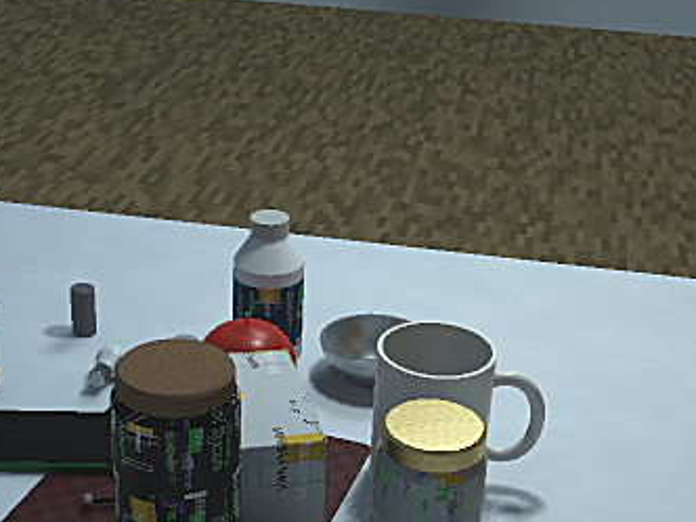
Prompt: From where the camera sits, does the jar seen at (426, 512) lie nearer than the spot at (359, 328)? Answer yes or no.
Response: Yes

Prompt: Tell me the distance from the viewpoint to the spot at (395, 250). In cm, please. Digits only.
Response: 125.3

Prompt: From where the camera is, is the spot at (271, 252) the more distant one compared to the spot at (156, 279)? Answer yes or no.
Response: No

Prompt: Work out how far the spot at (210, 510) is from the jar seen at (426, 512). In cm, please. Digits only.
Response: 12.8

Prompt: closer one? the spot at (441, 307) / the spot at (210, 510)
Response: spot at (210, 510)

Prompt: Give the 3D distance separating the spot at (359, 328) and the spot at (271, 252). In cm, please. Digits only.
Response: 10.4

